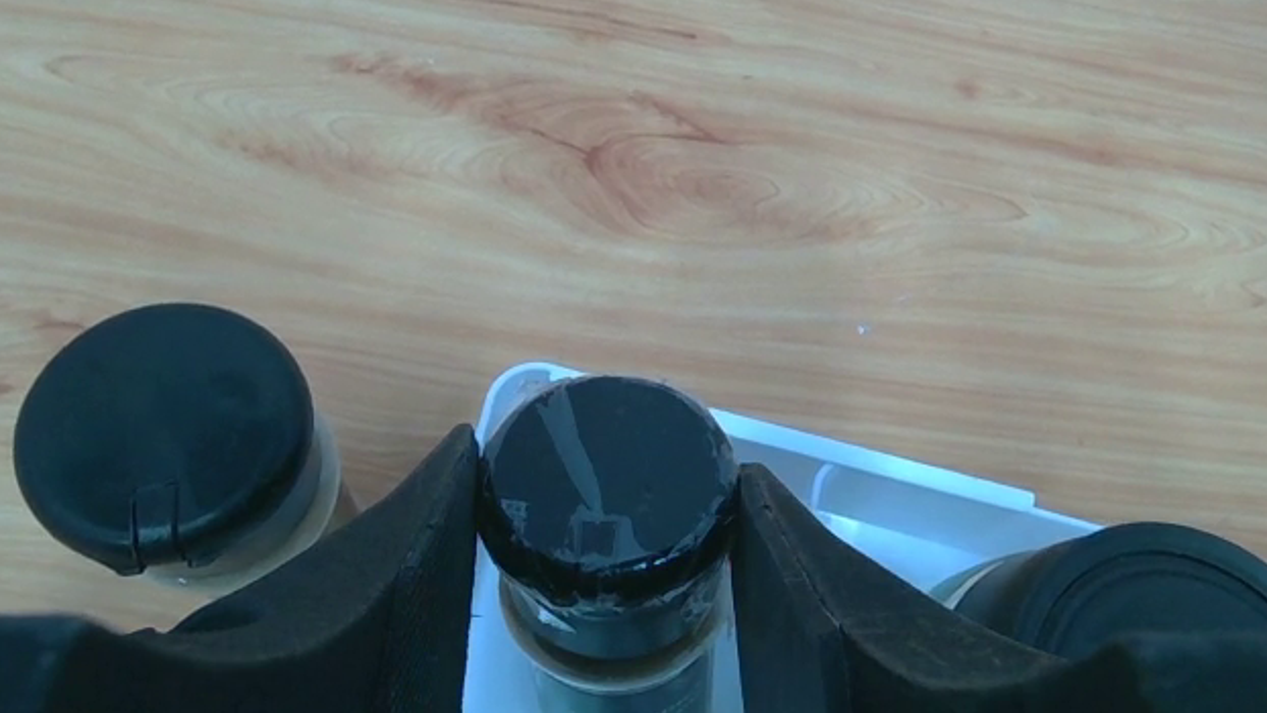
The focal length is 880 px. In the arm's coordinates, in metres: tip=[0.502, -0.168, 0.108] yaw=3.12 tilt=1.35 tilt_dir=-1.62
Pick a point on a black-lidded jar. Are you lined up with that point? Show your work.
Black-lidded jar: at (610, 475)
Where the gripper would land, going straight down: (630, 476)
Gap right in the image ≈ -0.006 m
Gap up in the image ≈ -0.007 m
Image right, in the arm's axes = (cos(yaw), sin(yaw)) = (cos(3.12), sin(3.12)) = (-1.000, 0.022)
Image up, in the arm's axes = (-sin(yaw), cos(yaw)) = (-0.022, -1.000)
Move = gap right · image right + gap up · image up = -0.006 · (-1.000, 0.022) + (-0.007) · (-0.022, -1.000) = (0.006, 0.007) m
Target = tip + move = (0.502, -0.168) + (0.006, 0.007) = (0.508, -0.161) m
Distance to move = √(0.006² + 0.007²) = 0.009 m
Lined up (within 0.02 m)? 0.009 < 0.02, so yes
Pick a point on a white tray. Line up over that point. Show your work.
White tray: at (921, 516)
Where the gripper would land, going straight down: (630, 476)
Gap right in the image ≈ 0.087 m
Gap up in the image ≈ 0.020 m, after correcting for the viewing angle (in raw pixels, the point is below the landing spot)
Image right, in the arm's axes = (cos(yaw), sin(yaw)) = (cos(3.12), sin(3.12)) = (-1.000, 0.022)
Image up, in the arm's axes = (-sin(yaw), cos(yaw)) = (-0.022, -1.000)
Move = gap right · image right + gap up · image up = 0.087 · (-1.000, 0.022) + 0.020 · (-0.022, -1.000) = (-0.087, -0.018) m
Target = tip + move = (0.502, -0.168) + (-0.087, -0.018) = (0.415, -0.186) m
Distance to move = √((-0.087)² + (-0.018)²) = 0.089 m
Lined up already (within 0.02 m)? 0.089 ≥ 0.02, so no
